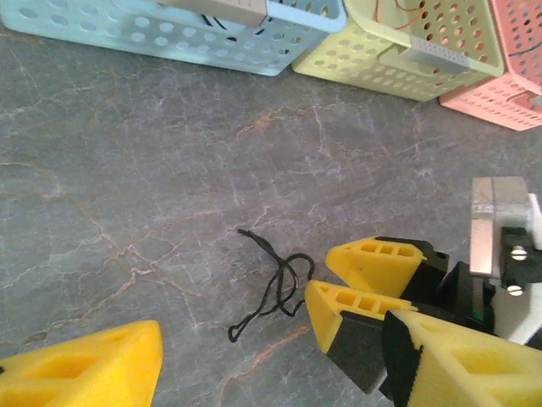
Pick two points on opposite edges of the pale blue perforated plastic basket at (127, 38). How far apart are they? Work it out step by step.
True size ≈ 18.2 cm
Opposite edges: (47, 38), (324, 38)
Apparent size = 324 - 47 = 277 px
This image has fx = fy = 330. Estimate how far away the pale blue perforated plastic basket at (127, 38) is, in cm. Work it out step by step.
Distance from the camera = focal length × true size / apparent size = 330 × 18.2 / 277 = 21.7 cm
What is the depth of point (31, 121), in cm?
19.7
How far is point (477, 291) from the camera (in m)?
0.189
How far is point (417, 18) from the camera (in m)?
0.398
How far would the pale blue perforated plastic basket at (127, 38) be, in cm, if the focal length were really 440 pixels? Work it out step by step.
Distance from the camera = focal length × true size / apparent size = 440 × 18.2 / 277 = 28.9 cm
